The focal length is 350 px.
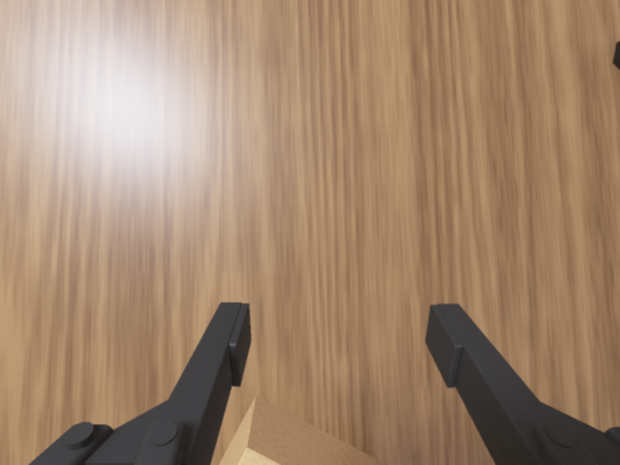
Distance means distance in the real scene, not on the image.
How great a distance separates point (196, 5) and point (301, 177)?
5.92 inches

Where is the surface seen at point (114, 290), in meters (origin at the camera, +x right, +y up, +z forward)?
(-0.132, -0.039, 0.236)

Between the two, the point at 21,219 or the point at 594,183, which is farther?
the point at 594,183

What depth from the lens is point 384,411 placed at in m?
0.245

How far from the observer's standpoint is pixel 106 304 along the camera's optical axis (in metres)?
0.235

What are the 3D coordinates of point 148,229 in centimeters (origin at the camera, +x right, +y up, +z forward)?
(-11.2, 0.2, 24.1)

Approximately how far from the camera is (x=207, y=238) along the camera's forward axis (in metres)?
0.244

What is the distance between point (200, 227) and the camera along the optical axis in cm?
24.5

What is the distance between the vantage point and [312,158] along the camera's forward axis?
10.08 inches

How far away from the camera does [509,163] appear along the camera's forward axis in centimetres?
27.0

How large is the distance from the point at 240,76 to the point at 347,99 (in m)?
0.081

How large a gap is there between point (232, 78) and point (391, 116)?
0.398 ft

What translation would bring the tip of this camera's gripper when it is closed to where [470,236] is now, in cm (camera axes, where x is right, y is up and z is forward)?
(11.1, 2.6, 15.0)

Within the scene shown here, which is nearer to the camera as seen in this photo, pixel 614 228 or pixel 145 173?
pixel 145 173

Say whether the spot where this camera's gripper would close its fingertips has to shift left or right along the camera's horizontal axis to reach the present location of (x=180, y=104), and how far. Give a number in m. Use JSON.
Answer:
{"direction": "left", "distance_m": 0.102}

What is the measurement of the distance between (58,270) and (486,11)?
14.70 inches

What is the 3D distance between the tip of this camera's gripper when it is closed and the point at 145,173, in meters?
0.195

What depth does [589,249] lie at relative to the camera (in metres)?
0.269

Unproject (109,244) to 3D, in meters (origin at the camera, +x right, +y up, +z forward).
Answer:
(-0.137, -0.008, 0.238)

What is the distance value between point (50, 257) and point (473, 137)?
12.40 inches

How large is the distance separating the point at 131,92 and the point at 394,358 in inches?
10.51

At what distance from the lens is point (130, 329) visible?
235mm

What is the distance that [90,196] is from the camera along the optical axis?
9.44 inches
